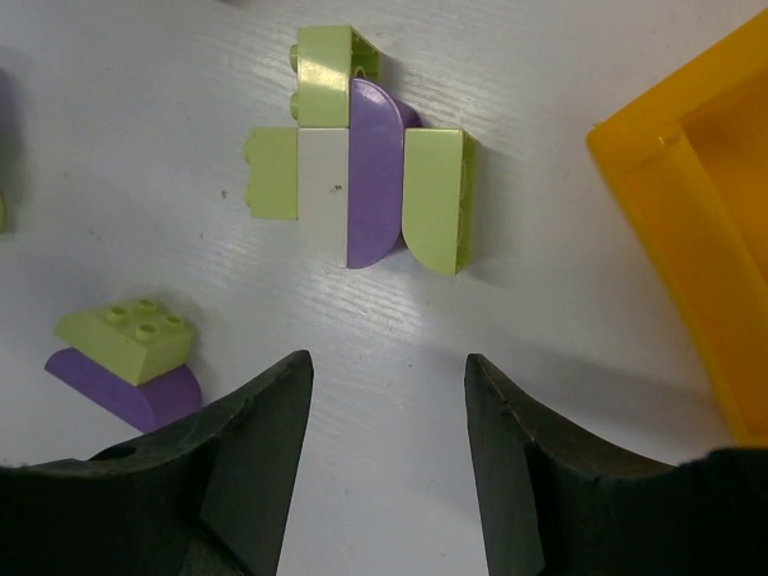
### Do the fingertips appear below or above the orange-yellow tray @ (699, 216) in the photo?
below

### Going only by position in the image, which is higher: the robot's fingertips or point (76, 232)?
point (76, 232)

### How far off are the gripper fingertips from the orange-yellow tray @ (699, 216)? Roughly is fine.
10 cm

